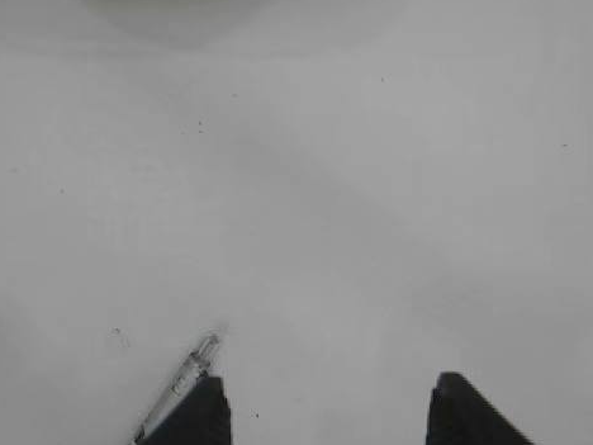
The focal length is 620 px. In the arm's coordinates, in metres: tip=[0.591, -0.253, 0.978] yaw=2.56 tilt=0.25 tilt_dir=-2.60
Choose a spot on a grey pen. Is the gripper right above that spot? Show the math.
Grey pen: at (199, 365)
Going straight down, the gripper lands at: (278, 237)
Offset right in the image ≈ -0.039 m
Offset up in the image ≈ -0.060 m
Image right, in the arm's axes = (cos(yaw), sin(yaw)) = (cos(2.56), sin(2.56)) = (-0.836, 0.549)
Image up, in the arm's axes = (-sin(yaw), cos(yaw)) = (-0.549, -0.836)
Move = offset right × image right + offset up × image up = -0.039 × (-0.836, 0.549) + (-0.060) × (-0.549, -0.836) = (0.066, 0.029) m
Goal = tip + move = (0.591, -0.253) + (0.066, 0.029) = (0.657, -0.224) m
Length of the move = √(0.066² + 0.029²) = 0.072 m
Lined up (within 0.02 m)? 0.072 ≥ 0.02, so no
